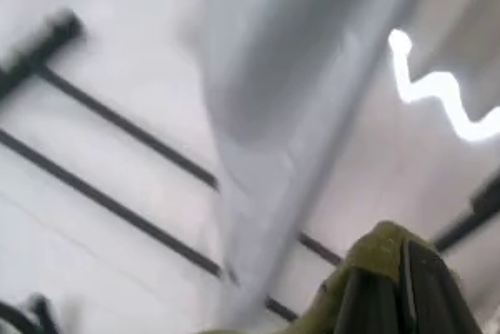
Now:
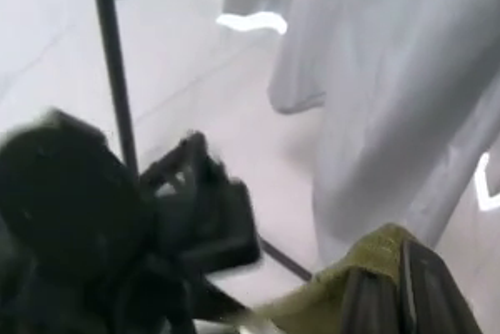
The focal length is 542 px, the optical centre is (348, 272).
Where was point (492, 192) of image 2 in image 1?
[413, 78]
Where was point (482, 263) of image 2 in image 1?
[403, 159]
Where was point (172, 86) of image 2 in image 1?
out of view
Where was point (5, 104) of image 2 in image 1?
out of view
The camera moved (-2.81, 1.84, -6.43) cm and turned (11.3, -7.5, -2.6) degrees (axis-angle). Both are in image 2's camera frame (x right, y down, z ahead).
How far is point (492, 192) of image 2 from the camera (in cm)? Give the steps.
Match in image 1: (413, 78)
Lens distortion: small
Corrected for the turn = (413, 78) rotated by (-11.3, 7.5, 2.6) degrees = (488, 193)
Shift in x = 488 − 492 = -4 px, too small to triangulate
Depth by eye ≈ 130.5 cm
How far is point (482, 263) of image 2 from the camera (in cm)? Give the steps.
Match in image 1: (403, 159)
Lens distortion: small
Corrected for the turn = (403, 159) rotated by (-11.3, 7.5, 2.6) degrees = (477, 271)
Shift in y = 271 − 263 = 8 px, too small to triangulate
Depth by eye ≈ 122.7 cm
